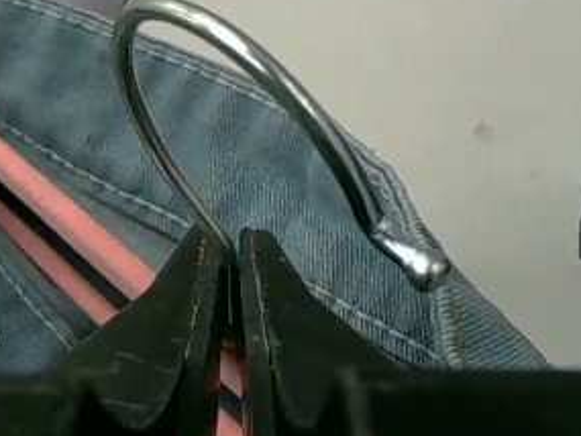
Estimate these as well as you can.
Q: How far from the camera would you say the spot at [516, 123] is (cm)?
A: The spot at [516, 123] sits about 66.8 centimetres away.
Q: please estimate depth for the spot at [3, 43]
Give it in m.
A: I'd say 0.207 metres.
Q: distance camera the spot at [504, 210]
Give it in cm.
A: Depth: 64.1 centimetres.
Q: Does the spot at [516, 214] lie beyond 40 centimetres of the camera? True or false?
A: true
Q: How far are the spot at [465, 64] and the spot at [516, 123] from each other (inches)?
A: I'd say 3.1 inches.
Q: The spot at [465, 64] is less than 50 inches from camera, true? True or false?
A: true
